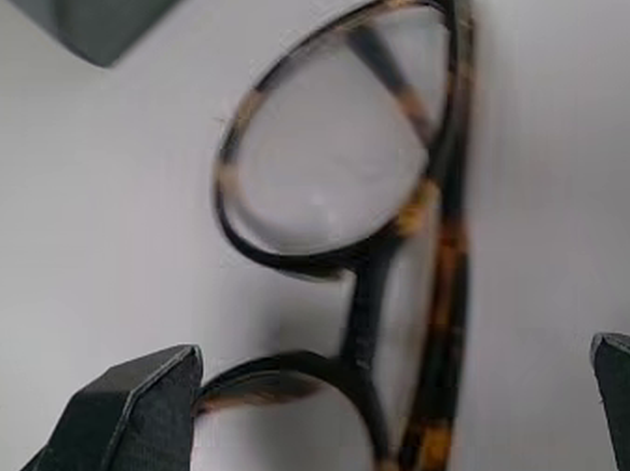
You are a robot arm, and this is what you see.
Operator: From the camera's point of view, is the spot at pixel (170,317) more than 9.4 centimetres away?
Options: Yes | No
Robot: Yes
Operator: From the camera's point of view, is the spot at pixel (148,92) more than 10 centimetres away?
Options: No | Yes
Robot: Yes
Operator: From the camera's point of view, is the spot at pixel (625,384) more than 20 centimetres away?
Options: Yes | No
Robot: No
Operator: From the camera's point of view, is the spot at pixel (308,148) more than 7 centimetres away?
Options: No | Yes
Robot: Yes
Operator: From the camera's point of view, is the spot at pixel (576,127) more than 20 centimetres away?
Options: No | Yes
Robot: No
Operator: From the camera's point of view, is the spot at pixel (319,296) more than 16 centimetres away?
Options: Yes | No
Robot: No
Operator: Under 20 centimetres from the camera, the spot at pixel (457,403)?
Options: No | Yes
Robot: Yes
